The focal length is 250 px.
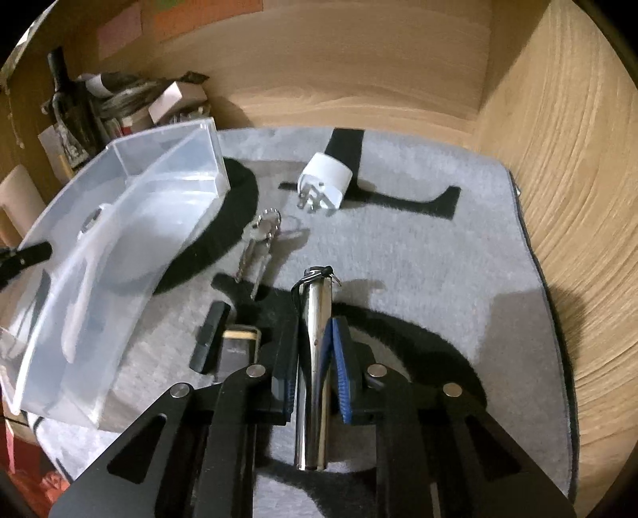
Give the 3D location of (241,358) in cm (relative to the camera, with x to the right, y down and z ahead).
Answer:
(-3.7, 4.9, 11.8)

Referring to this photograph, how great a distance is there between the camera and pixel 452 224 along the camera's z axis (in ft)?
0.606

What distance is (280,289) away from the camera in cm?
15.6

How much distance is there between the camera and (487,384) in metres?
0.104

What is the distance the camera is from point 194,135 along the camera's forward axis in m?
0.161

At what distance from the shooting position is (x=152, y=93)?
0.242 meters

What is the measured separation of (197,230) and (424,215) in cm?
19.6

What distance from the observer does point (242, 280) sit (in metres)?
0.162

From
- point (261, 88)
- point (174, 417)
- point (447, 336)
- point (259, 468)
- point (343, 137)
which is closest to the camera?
point (174, 417)

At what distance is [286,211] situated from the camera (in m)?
0.202

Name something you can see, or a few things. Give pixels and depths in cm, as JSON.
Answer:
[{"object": "steel tube", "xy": [315, 339], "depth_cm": 11.0}, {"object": "grey mat", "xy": [439, 259], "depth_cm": 16.3}, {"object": "bin", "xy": [120, 255], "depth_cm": 17.9}]

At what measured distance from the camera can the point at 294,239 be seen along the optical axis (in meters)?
0.183

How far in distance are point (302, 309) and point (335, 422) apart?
0.061m

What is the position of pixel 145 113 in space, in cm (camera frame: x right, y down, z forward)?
(-26.9, -24.2, 27.0)

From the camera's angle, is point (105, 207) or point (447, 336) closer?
point (447, 336)

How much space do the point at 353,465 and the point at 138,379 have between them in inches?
5.36

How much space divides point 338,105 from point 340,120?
0.026m

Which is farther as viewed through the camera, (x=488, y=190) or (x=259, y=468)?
(x=488, y=190)
